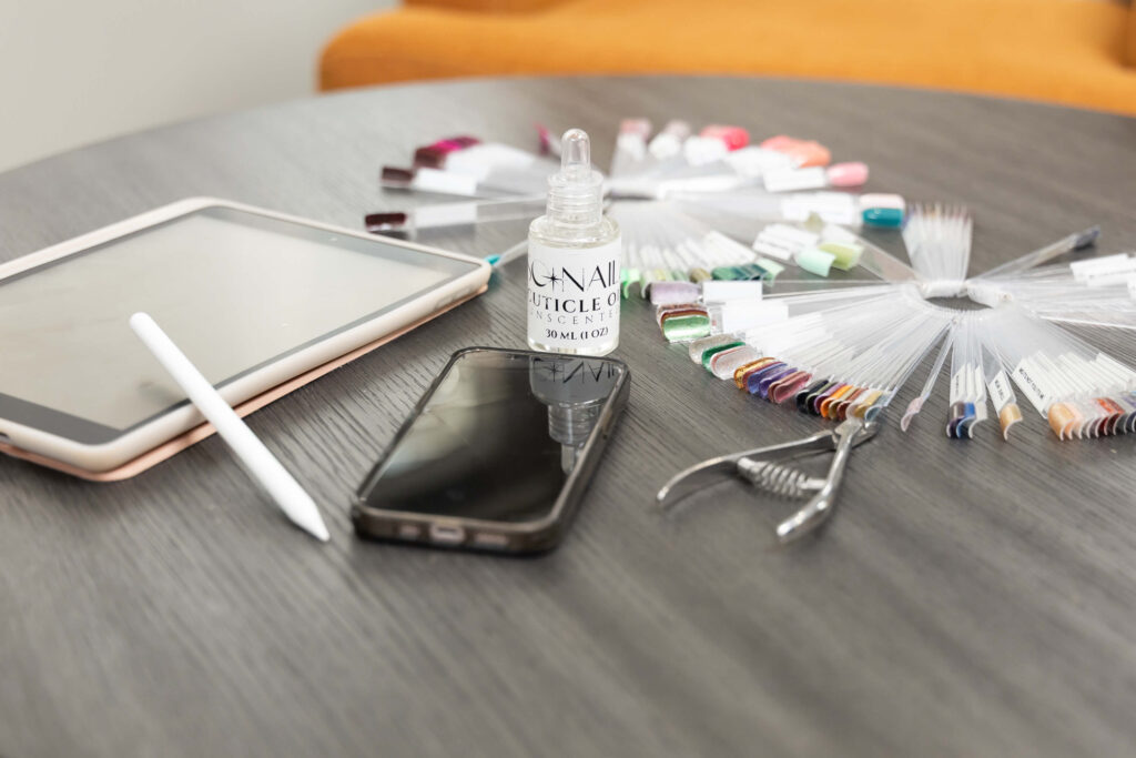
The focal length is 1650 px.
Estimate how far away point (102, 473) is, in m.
0.580
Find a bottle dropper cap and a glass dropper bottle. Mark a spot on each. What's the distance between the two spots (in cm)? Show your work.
Bottle dropper cap: at (576, 183), depth ≈ 62.9 cm
Glass dropper bottle: at (574, 261), depth ≈ 62.8 cm
Offset across the image ≈ 3.0 cm
Depth offset = 62.9 - 62.8 = 0.1 cm
Straight-line distance = √(offset across the image² + depth offset²) = √(3.0² + 0.1²) = 3.0 cm
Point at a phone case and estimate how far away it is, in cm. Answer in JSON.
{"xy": [478, 527], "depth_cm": 54.2}
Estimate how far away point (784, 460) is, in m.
0.599
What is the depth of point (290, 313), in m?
0.666
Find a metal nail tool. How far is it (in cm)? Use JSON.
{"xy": [783, 473], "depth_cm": 58.1}
